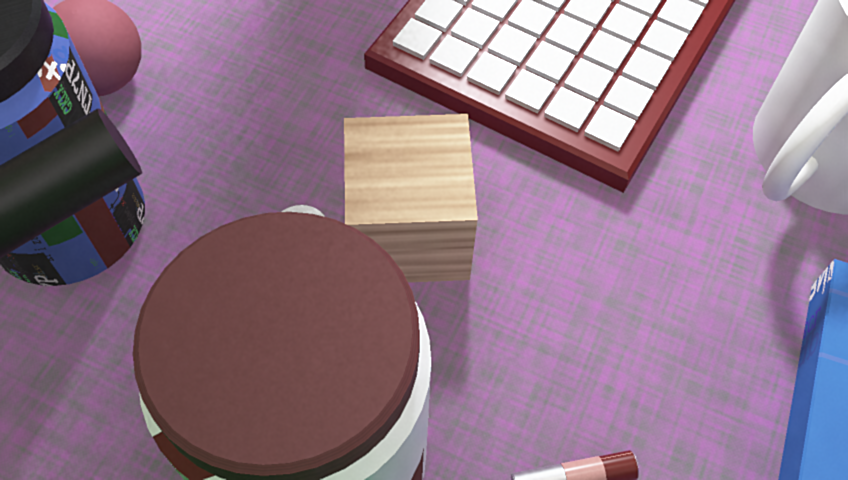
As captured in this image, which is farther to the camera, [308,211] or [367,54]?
[367,54]

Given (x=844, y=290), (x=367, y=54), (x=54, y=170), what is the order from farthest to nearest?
(x=367, y=54), (x=844, y=290), (x=54, y=170)

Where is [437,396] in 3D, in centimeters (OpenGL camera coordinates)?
(0.5, -5.9, -34.2)

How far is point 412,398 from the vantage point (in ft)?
0.789

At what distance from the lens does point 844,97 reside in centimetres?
31.4

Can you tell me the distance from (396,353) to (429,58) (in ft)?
0.682

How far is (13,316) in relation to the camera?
356 millimetres

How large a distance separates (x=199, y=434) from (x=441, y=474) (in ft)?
0.429

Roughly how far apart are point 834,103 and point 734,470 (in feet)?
0.442

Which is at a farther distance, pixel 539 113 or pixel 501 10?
pixel 501 10

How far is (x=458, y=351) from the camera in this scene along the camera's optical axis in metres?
0.351

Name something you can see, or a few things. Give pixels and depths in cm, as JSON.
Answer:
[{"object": "block", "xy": [413, 191], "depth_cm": 33.1}, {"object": "jar", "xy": [285, 356], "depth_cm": 22.8}]

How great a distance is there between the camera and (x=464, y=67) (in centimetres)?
39.9

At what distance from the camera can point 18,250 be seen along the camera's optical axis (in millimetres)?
331

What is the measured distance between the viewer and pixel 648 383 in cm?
34.6

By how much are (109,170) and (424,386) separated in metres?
0.104

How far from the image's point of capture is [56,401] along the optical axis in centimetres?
33.9

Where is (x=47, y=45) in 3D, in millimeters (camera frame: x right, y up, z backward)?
(-115, 60, -279)
